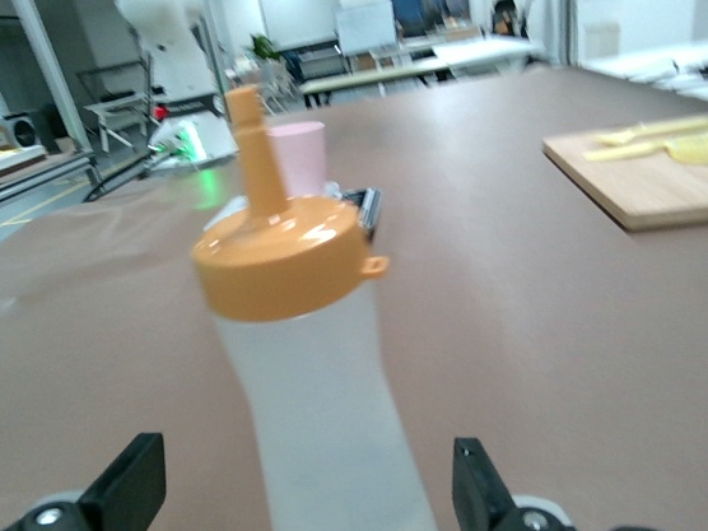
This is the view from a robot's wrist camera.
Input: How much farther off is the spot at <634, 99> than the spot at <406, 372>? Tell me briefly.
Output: The spot at <634, 99> is farther by 61.3cm.
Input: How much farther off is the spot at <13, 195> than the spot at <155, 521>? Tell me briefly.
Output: The spot at <13, 195> is farther by 133.3cm.
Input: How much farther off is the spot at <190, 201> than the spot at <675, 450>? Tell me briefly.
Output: The spot at <190, 201> is farther by 60.6cm.
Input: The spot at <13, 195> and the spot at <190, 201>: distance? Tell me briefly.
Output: Estimated: 112.5cm.
